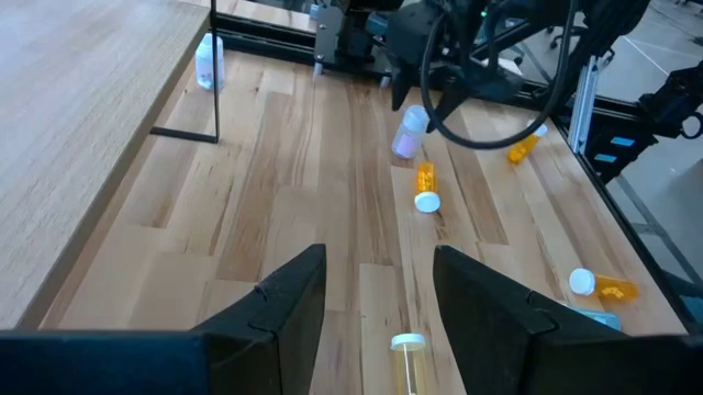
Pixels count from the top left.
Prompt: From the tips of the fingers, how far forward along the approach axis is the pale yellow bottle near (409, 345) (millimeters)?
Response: ~125 millimeters

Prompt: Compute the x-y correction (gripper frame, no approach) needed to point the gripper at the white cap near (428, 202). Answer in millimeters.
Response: 71 millimeters right and 80 millimeters down

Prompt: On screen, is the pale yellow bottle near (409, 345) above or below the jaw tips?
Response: below

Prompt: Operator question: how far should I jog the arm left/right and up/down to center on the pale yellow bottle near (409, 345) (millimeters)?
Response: 32 millimeters right and 145 millimeters down

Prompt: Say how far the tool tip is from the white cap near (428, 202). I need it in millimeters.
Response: ~291 millimeters

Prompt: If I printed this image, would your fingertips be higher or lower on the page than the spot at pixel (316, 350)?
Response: higher

